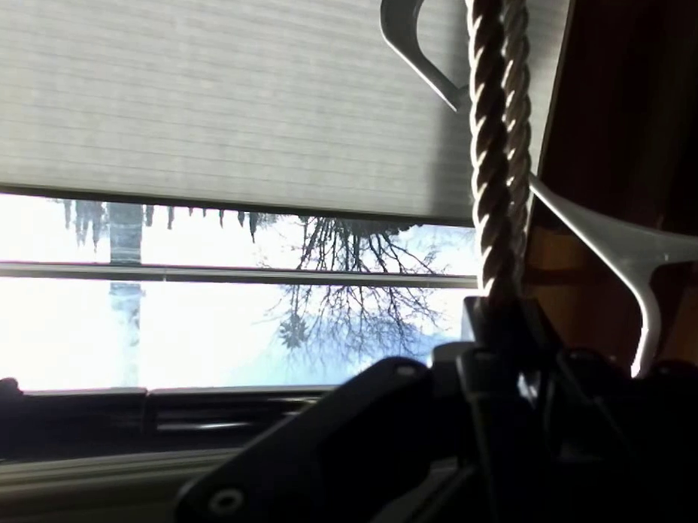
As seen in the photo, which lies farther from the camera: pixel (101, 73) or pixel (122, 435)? pixel (101, 73)
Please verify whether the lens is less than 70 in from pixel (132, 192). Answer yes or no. yes
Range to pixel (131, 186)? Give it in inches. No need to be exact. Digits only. 34
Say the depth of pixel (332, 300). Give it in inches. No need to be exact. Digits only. 43
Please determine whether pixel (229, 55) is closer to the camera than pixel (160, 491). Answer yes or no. yes
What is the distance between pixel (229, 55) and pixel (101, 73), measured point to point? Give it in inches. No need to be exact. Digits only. 7
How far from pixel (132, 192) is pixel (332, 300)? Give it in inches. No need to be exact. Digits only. 16
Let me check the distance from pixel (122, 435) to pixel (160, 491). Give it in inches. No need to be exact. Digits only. 34
